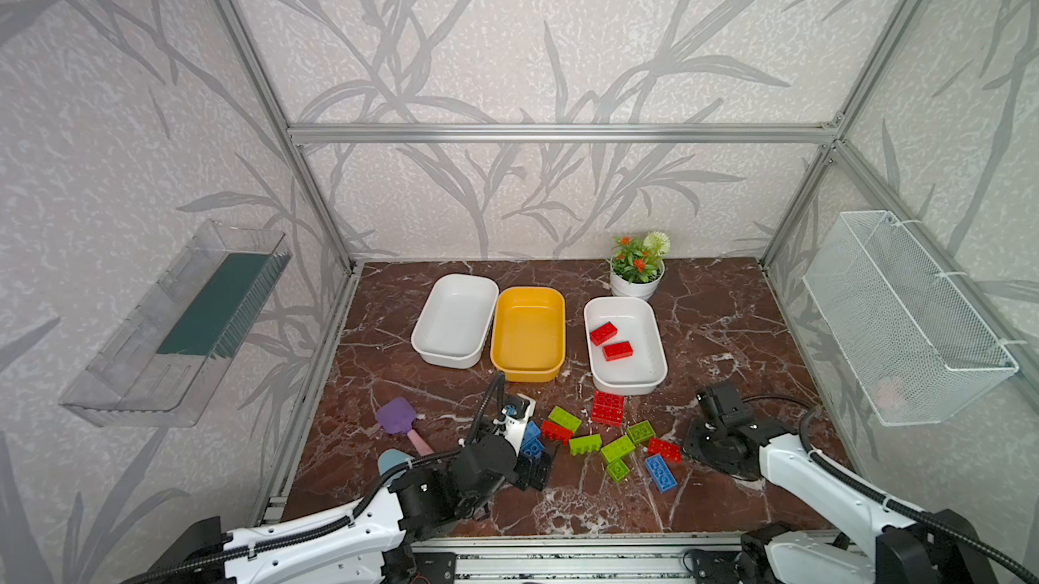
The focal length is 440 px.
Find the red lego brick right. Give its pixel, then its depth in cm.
(598, 336), 103.9 cm
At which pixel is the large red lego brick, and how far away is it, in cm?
(606, 409), 94.2 cm
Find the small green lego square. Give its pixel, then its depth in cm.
(618, 470), 85.1 cm
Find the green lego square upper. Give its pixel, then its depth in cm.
(642, 432), 90.1 cm
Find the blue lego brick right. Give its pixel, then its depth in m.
(658, 468), 0.854 m
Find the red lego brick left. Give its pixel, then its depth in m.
(549, 430), 0.894 m
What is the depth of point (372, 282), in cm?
119.3
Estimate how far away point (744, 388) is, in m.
0.99
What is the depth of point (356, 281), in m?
1.21
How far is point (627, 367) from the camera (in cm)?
100.5
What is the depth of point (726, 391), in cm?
70.3
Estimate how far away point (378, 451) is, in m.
0.90
